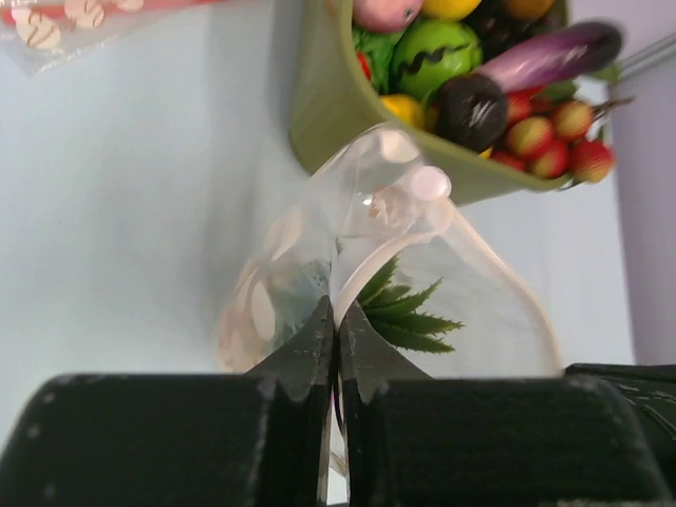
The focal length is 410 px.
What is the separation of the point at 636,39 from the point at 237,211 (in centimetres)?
80.4

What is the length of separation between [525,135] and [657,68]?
2.098 feet

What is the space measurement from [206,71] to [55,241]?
0.706 ft

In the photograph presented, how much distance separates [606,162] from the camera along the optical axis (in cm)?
36.7

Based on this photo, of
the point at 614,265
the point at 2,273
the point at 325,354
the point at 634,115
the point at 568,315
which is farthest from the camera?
the point at 634,115

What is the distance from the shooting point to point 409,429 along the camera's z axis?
3.2 cm

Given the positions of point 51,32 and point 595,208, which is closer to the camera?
point 51,32

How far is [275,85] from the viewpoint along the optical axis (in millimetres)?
449

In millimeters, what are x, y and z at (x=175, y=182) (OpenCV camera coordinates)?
(-153, -61, 380)

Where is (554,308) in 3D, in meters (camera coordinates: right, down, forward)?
(0.318, 0.090, 0.607)

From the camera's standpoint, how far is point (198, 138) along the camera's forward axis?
39.7 cm

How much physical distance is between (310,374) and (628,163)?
924mm

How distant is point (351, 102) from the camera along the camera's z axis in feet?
1.030

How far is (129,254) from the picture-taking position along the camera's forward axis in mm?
350

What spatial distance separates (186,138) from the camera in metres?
0.391

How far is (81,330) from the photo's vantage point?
1.062ft

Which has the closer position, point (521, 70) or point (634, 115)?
point (521, 70)
